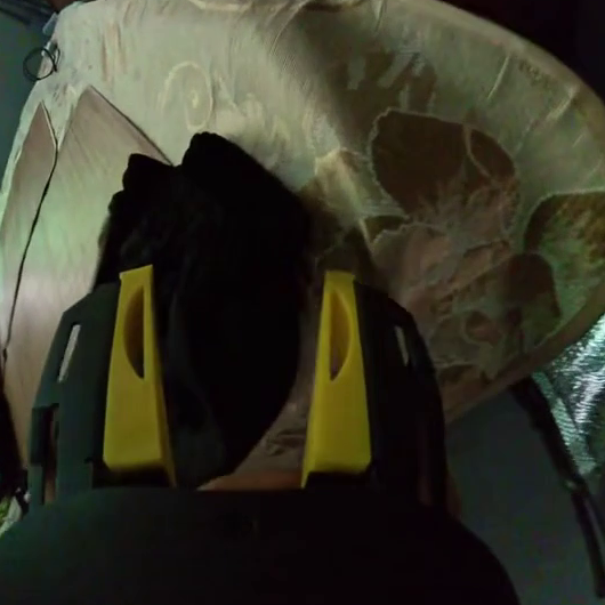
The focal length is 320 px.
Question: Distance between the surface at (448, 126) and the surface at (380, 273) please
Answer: ~3.7 inches

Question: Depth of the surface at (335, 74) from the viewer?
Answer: ~6.4 inches

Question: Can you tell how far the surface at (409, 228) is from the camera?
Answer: ~6.9 inches

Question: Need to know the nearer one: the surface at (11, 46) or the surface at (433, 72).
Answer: The surface at (433, 72)

